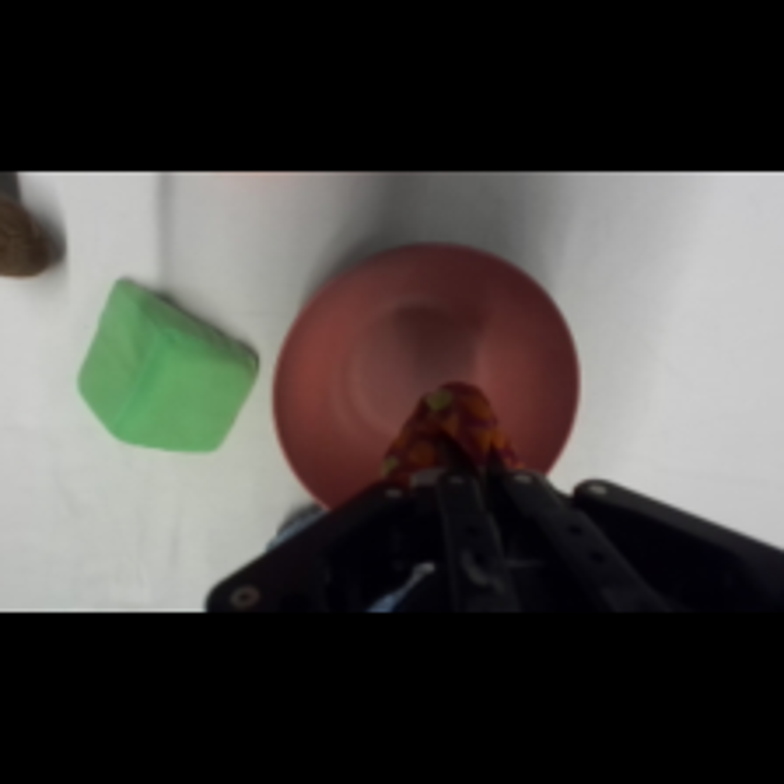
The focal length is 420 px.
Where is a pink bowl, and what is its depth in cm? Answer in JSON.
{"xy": [386, 334], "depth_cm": 28.0}
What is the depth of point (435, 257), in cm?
22.5
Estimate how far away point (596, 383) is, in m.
0.307
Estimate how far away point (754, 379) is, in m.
0.316
